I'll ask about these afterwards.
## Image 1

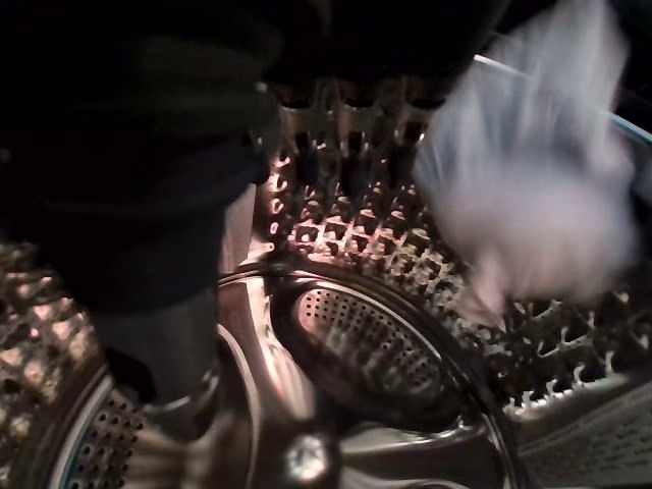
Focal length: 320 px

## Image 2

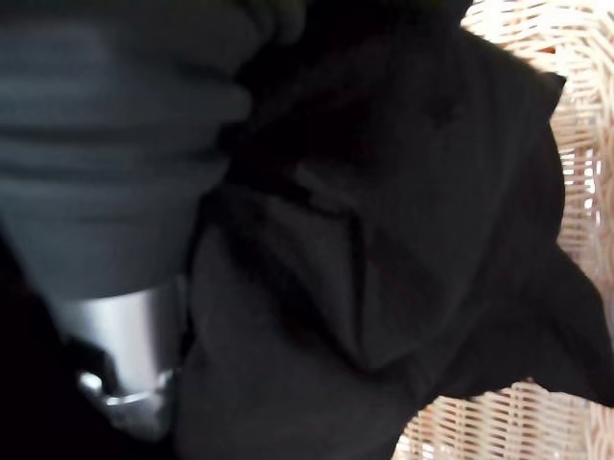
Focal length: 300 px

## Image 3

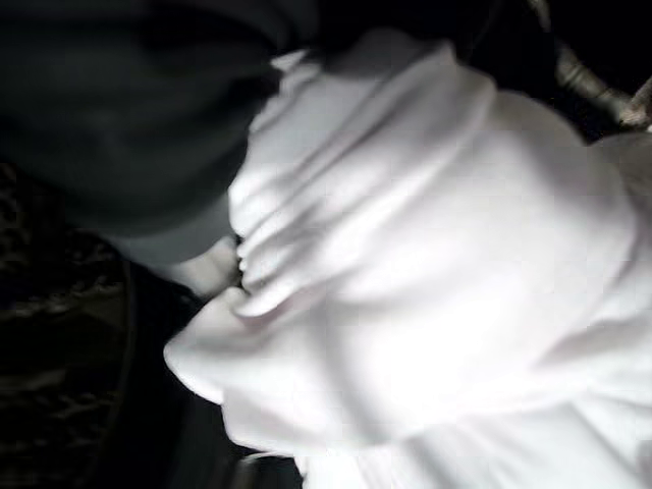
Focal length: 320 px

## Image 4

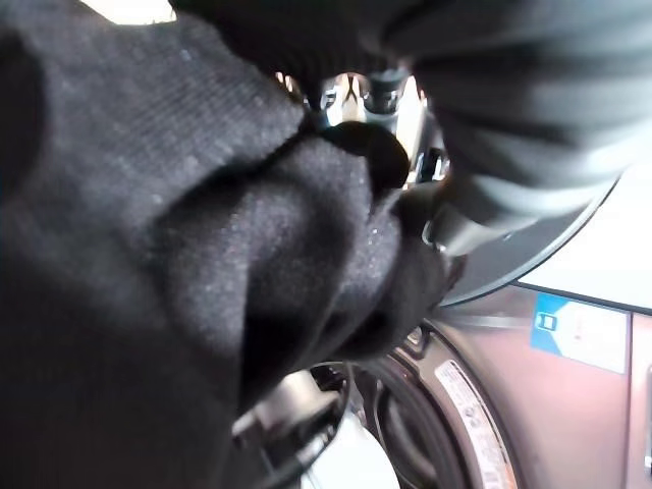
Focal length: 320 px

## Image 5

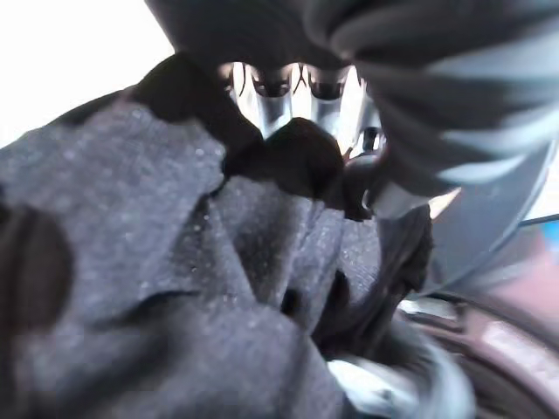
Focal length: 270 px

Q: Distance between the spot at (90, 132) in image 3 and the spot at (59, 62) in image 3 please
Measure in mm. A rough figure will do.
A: 16 mm
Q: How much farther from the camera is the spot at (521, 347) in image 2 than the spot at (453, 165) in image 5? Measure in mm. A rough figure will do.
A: 103 mm
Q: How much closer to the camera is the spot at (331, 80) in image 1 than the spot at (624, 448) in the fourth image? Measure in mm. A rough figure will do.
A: 155 mm
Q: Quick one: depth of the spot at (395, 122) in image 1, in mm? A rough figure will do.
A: 119 mm
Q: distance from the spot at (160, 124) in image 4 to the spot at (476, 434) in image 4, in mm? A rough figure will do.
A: 350 mm
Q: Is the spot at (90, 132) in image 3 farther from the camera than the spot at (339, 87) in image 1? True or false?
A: false
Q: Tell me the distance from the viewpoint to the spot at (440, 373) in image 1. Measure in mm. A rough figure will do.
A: 464 mm
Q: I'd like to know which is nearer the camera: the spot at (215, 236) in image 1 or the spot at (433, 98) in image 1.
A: the spot at (215, 236) in image 1
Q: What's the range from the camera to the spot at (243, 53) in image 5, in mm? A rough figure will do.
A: 73 mm
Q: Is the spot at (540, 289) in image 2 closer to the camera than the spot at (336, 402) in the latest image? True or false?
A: false
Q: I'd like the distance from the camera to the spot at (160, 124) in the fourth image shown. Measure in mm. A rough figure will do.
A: 58 mm
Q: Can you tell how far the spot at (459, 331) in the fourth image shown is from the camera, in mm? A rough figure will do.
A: 326 mm
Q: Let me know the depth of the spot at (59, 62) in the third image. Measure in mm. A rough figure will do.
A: 66 mm
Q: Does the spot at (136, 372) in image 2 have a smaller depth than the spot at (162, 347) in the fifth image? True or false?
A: false
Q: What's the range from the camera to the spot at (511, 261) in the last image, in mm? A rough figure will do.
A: 271 mm
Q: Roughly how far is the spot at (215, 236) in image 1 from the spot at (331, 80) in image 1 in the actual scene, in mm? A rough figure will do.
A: 64 mm
